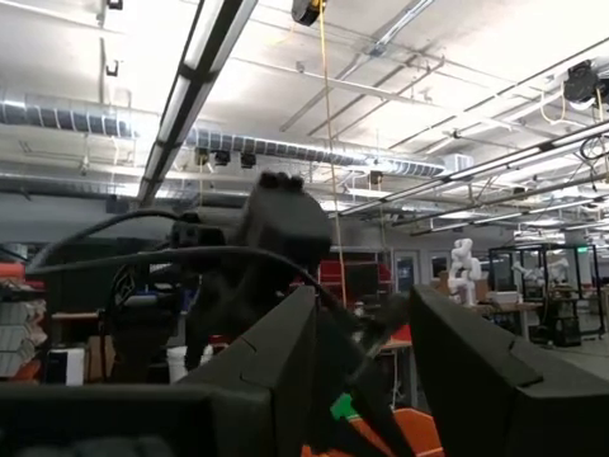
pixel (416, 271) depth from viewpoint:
5.36 m
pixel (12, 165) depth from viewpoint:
4.17 m
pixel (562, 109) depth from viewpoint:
3.77 m
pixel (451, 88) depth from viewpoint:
3.58 m
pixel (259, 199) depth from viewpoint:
0.29 m
